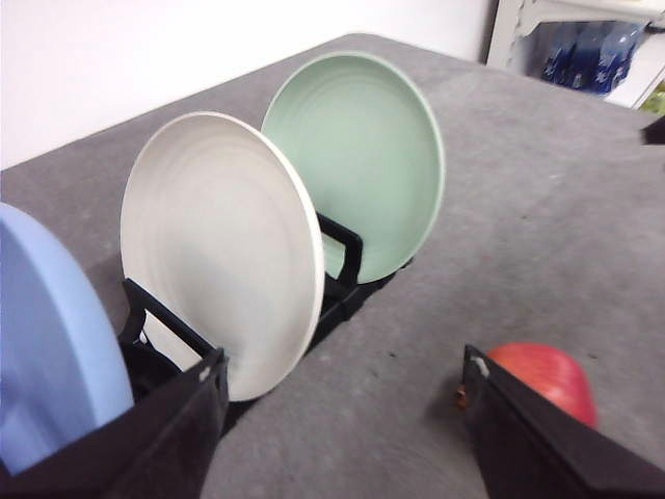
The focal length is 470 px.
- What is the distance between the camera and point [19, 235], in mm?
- 207 millimeters.
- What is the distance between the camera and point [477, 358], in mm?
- 119 millimeters.
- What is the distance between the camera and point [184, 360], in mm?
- 379 millimeters.
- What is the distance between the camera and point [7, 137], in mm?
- 588 millimeters.
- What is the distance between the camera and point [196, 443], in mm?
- 101 millimeters.
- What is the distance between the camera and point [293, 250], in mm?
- 323 millimeters.
